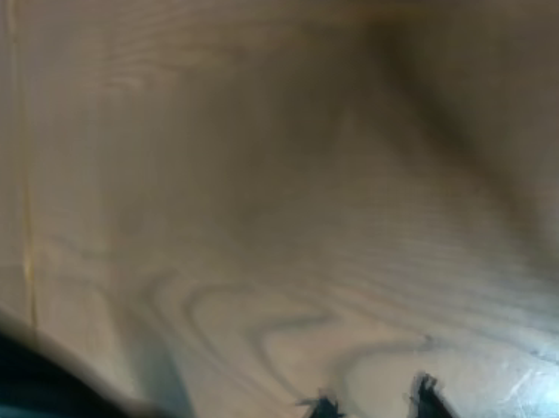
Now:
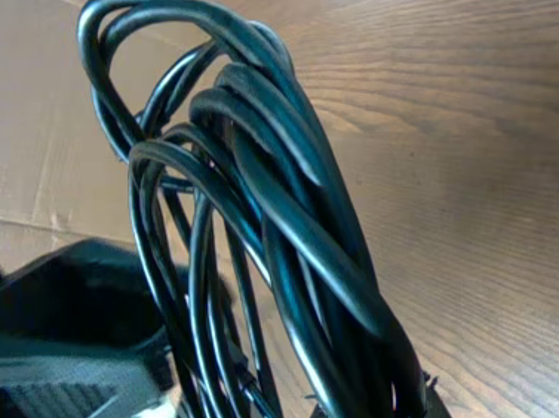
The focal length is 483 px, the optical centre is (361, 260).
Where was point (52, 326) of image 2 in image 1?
moved
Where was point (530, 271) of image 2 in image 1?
[365, 168]
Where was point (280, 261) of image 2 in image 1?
moved
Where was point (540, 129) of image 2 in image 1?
[340, 20]
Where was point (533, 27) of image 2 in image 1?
out of view
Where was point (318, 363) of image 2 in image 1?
moved
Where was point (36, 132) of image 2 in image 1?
out of view
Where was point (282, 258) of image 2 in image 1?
moved
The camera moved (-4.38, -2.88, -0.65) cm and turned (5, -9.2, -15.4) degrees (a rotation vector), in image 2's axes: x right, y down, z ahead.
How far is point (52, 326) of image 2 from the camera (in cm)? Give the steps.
Same point in image 1: it moved, so can't triangulate
Estimated depth ≈ 18.6 cm
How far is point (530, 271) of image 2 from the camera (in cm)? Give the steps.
Same point in image 1: (365, 168)
Lens distortion: small
Corrected for the turn = (365, 168) rotated by (-5, 9.2, 15.4) degrees = (461, 224)
Disparity in x = 461 - 530 = -69 px
Pixels from centre = 461 - 361 = 100 px
Depth = (focal length * move right - pixels from centre * move ahead) / disparity = (483 * (-4.38) - 100 * (-0.65)) / (-69) = (-2115.54 - (-65)) / (-69) = -2050.54 / (-69) = 29.7 cm
